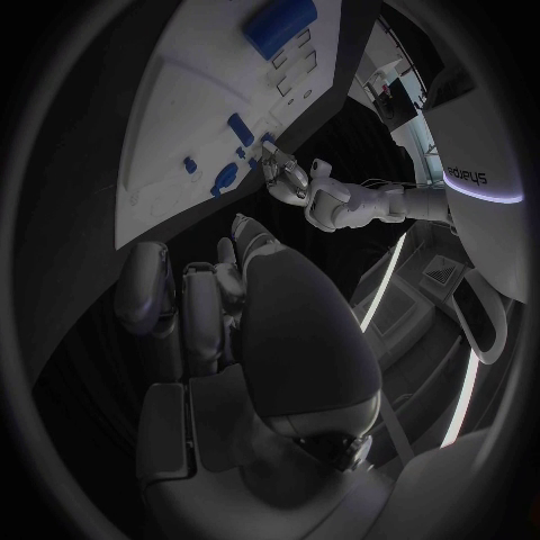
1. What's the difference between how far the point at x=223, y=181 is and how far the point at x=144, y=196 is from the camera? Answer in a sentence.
Depth difference is 6.5 inches.
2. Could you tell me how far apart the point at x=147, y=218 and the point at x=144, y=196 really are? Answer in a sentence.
They're about 2.1 inches apart.
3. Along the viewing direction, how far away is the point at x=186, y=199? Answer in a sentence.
It's 10.4 inches away.
